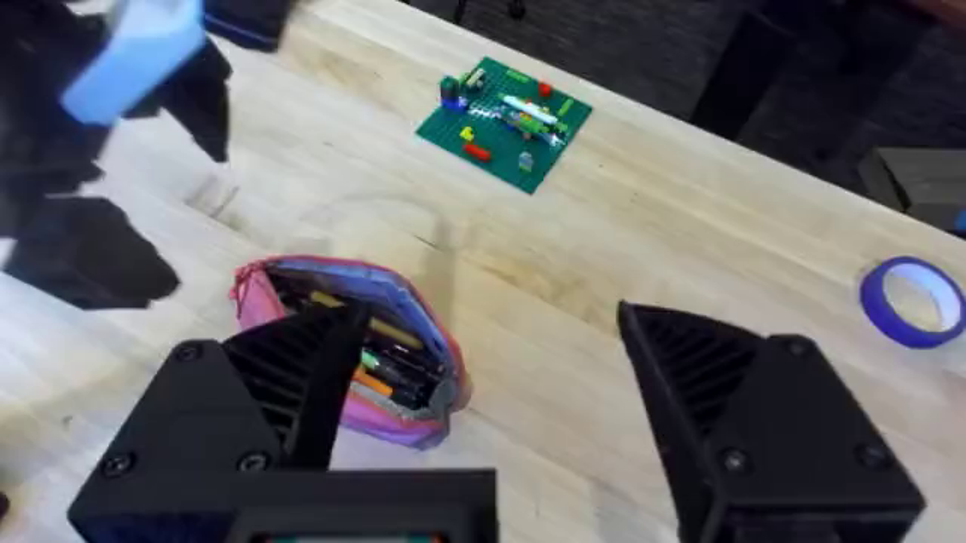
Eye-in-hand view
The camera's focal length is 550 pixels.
Operator: Depth-wise, which is further back, the bag at column 405, row 371 or the green board at column 506, row 122?
Robot: the green board
Operator: Compute the depth of the tape at column 910, row 299 in camera coordinates.
Robot: roughly 59 cm
Operator: Does the green board at column 506, row 122 have a width larger than 39 cm? Answer yes or no.
Robot: no
Operator: How far would I have to move to get from the tape at column 910, row 299 to the green board at column 506, row 122 in a straight line?
Robot: roughly 49 cm
